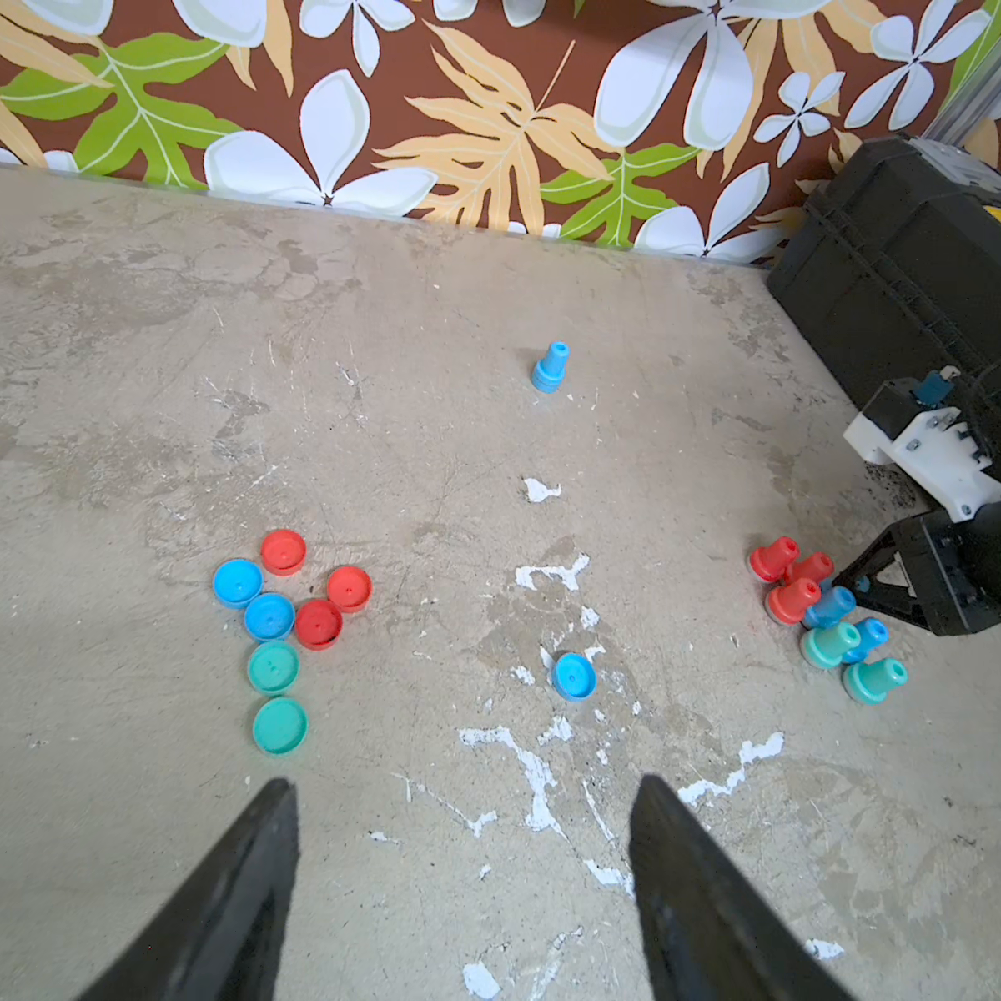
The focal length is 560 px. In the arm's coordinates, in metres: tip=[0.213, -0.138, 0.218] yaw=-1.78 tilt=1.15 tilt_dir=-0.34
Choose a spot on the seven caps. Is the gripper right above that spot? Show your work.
Seven caps: at (284, 626)
Where the gripper would land: (343, 905)
Gap right in the picture ≈ -0.049 m
Gap up in the picture ≈ 0.119 m
Picture right, in the arm's axes = (cos(yaw), sin(yaw)) = (cos(-1.78), sin(-1.78)) = (-0.208, -0.978)
Picture up, in the arm's axes = (-sin(yaw), cos(yaw)) = (0.978, -0.208)
Move = gap right × picture right + gap up × picture up = -0.049 × (-0.208, -0.978) + 0.119 × (0.978, -0.208) = (0.127, 0.023) m
Target = tip + move = (0.213, -0.138) + (0.127, 0.023) = (0.340, -0.115) m
Distance to move = √(0.127² + 0.023²) = 0.129 m
Lined up (within 0.02 m)? 0.129 ≥ 0.02, so no
